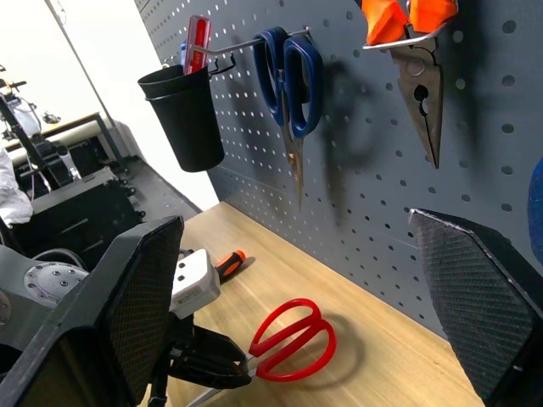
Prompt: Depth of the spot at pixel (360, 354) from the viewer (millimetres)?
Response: approximately 332 millimetres

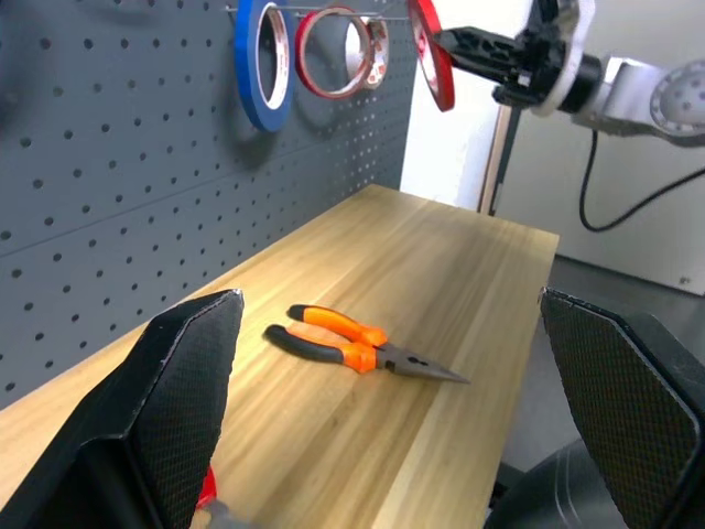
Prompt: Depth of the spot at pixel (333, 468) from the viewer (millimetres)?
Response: approximately 280 millimetres

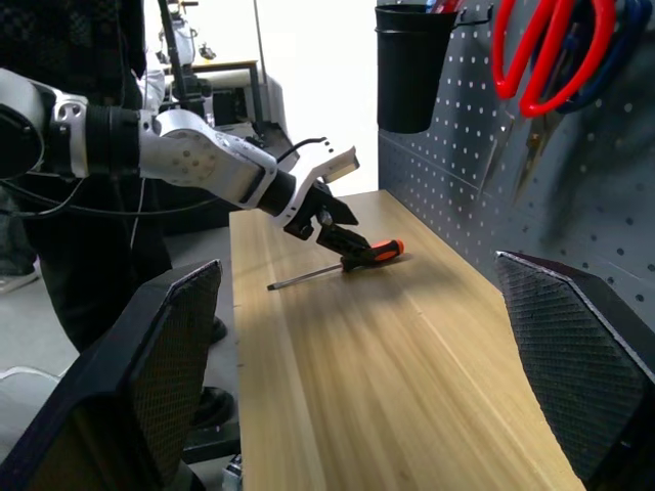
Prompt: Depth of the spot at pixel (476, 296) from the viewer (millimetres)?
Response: approximately 462 millimetres

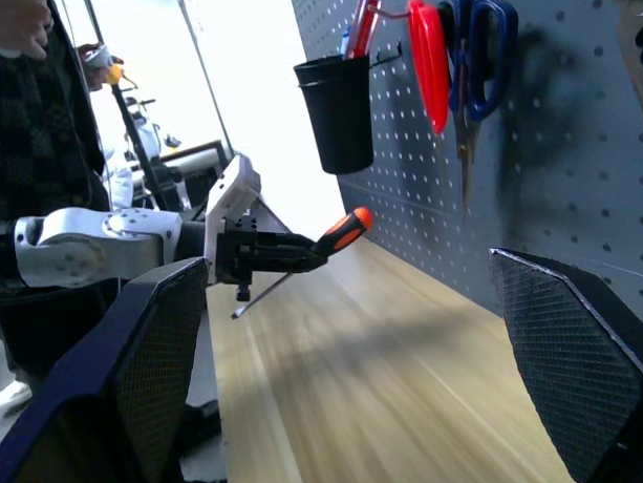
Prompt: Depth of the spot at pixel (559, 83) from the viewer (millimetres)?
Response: approximately 259 millimetres

